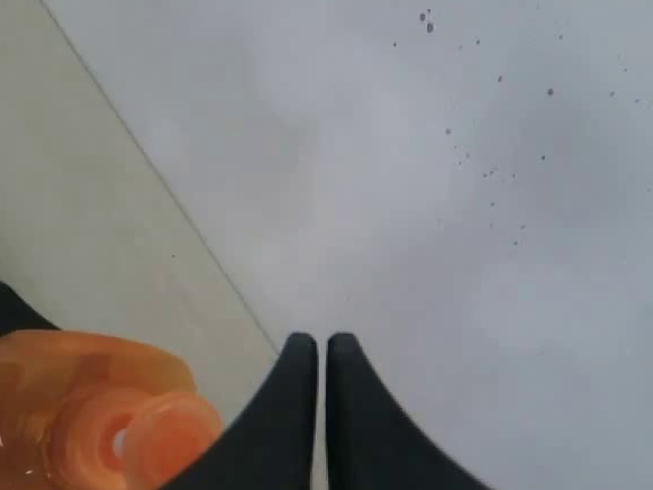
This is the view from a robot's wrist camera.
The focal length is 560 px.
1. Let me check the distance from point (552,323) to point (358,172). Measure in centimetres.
roughly 16.4 centimetres
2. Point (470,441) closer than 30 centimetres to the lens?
no
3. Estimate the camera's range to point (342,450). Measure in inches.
roughly 3.1 inches
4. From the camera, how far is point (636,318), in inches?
roughly 12.8 inches
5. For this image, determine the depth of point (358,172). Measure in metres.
roughly 0.405 metres
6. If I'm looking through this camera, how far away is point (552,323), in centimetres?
roughly 35.9 centimetres
